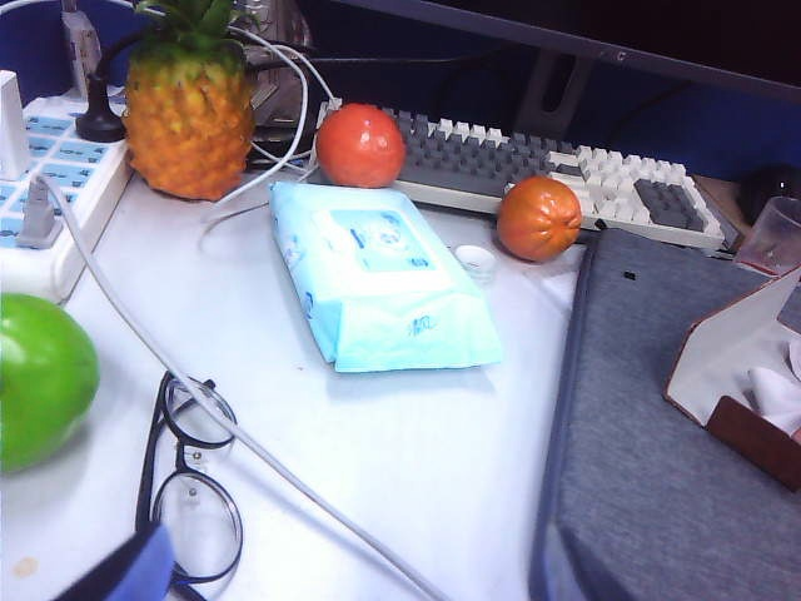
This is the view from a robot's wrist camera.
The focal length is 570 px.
how much further forward from the gripper tips to the green apple
(in centimeters) Tell me briefly.
Around 12.9 cm forward.

Where does the green apple sit, left or right, with respect to the gripper? Tell me briefly.
Left, as far as I can tell.

Range to the case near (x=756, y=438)? (in centimeters) Answer in a sentence.
The depth is 33.9 cm.

Operator check: the case left or right of TCP? Tell me briefly.
Confirmed: right.

